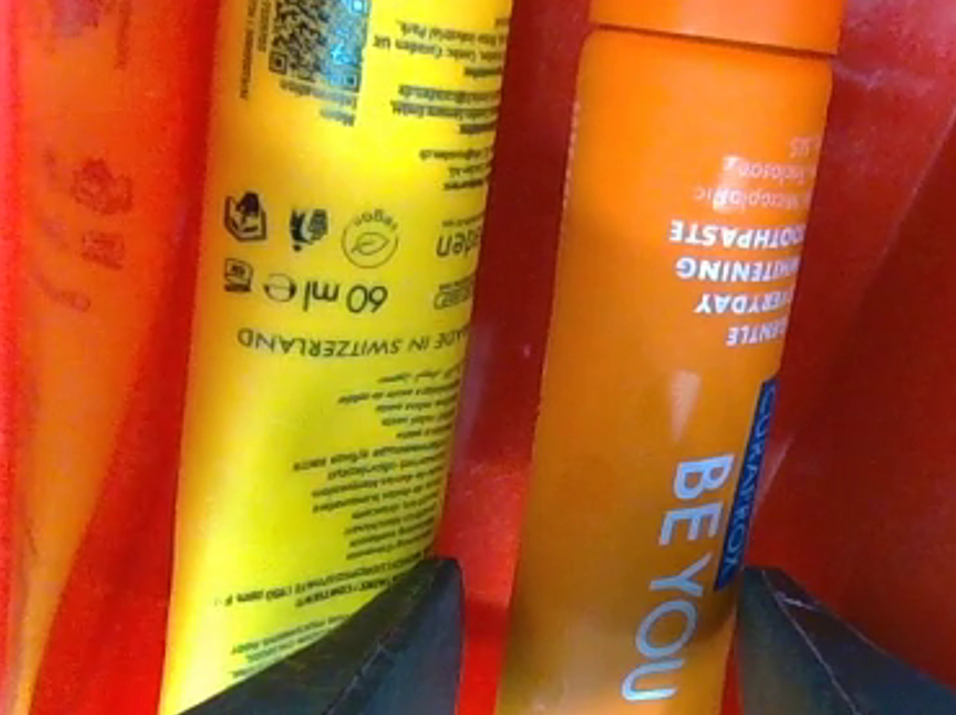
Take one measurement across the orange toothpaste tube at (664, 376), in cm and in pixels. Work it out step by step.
Physical span: about 2.9 cm
Edge pixels: (544, 360), (769, 391)
Apparent span = sqrt((769 - 544)^2 + (391 - 360)^2) = 227 px
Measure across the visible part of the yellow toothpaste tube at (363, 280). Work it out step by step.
Physical span: about 3.0 cm
Edge pixels: (201, 263), (471, 292)
Apparent span = sqrt((471 - 201)^2 + (292 - 263)^2) = 272 px
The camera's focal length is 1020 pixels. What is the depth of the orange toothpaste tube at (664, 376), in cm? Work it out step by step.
Distance = focal length * physical span / apparent span = 1020 * 2.9 / 227 = 13.0 cm
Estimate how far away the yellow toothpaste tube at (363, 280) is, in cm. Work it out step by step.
Distance = focal length * physical span / apparent span = 1020 * 3.0 / 272 = 11.2 cm
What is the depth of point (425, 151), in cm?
10.7
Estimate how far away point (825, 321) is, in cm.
16.0
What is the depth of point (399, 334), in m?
0.117
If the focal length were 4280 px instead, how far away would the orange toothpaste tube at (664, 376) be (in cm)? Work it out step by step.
Distance = focal length * physical span / apparent span = 4280 * 2.9 / 227 = 54.7 cm
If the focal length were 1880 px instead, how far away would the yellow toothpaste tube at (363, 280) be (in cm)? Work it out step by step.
Distance = focal length * physical span / apparent span = 1880 * 3.0 / 272 = 20.7 cm
